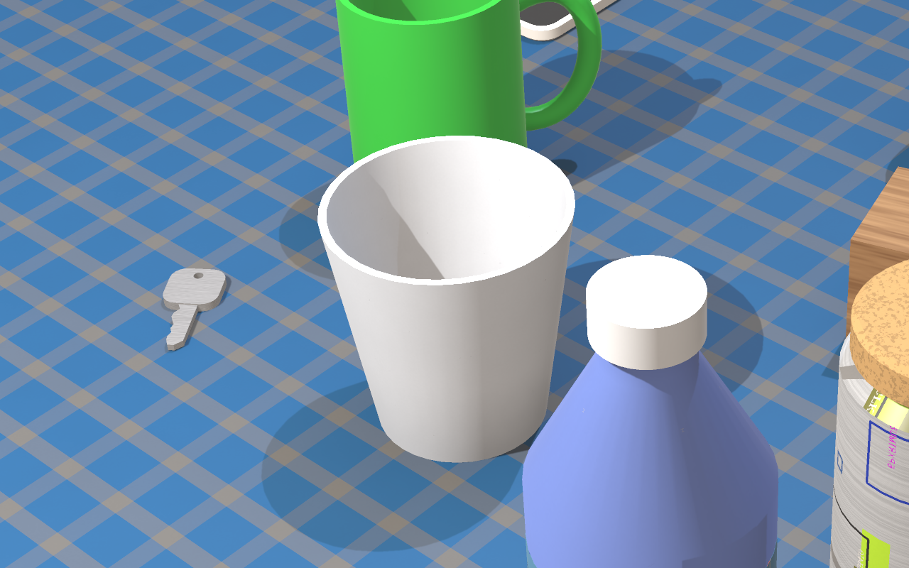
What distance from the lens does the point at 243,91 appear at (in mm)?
1024

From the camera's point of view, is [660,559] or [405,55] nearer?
[660,559]

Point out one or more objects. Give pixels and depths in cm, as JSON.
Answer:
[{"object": "key", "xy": [191, 299], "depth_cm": 89.5}, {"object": "cup", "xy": [455, 334], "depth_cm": 76.4}]

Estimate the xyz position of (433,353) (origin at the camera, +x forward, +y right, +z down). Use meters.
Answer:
(0.772, -0.007, 0.024)

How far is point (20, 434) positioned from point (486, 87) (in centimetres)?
22.5

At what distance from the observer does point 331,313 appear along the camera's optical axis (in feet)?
2.913

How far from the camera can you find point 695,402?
56.5cm

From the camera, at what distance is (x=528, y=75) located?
40.11 inches

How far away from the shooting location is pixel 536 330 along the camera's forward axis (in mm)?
781

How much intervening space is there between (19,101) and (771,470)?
1.777 feet

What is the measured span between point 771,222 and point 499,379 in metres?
0.183

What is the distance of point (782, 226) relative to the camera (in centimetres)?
91.4

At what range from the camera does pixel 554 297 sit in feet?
2.567

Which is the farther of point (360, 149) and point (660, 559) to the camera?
point (360, 149)

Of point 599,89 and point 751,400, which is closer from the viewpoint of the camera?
point 751,400

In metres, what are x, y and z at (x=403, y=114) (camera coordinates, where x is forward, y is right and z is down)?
(0.889, -0.020, -0.067)

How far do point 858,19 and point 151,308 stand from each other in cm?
36.3

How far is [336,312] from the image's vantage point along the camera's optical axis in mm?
888
